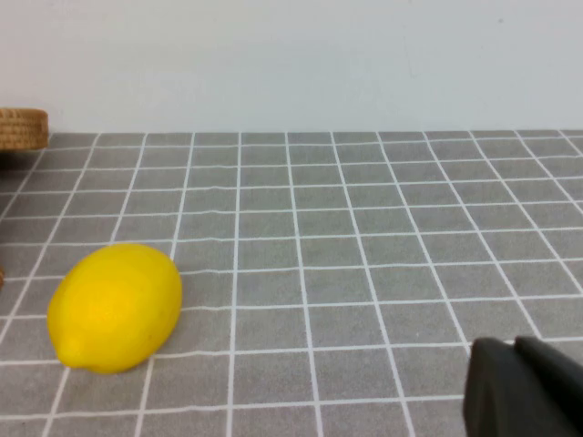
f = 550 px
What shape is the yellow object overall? Oval
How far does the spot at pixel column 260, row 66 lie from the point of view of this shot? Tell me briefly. About 0.571 m from the camera.
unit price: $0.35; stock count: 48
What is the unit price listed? $0.35 per unit
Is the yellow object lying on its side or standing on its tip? It is lying on its side.
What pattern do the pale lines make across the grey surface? They form a grid, like tiles.
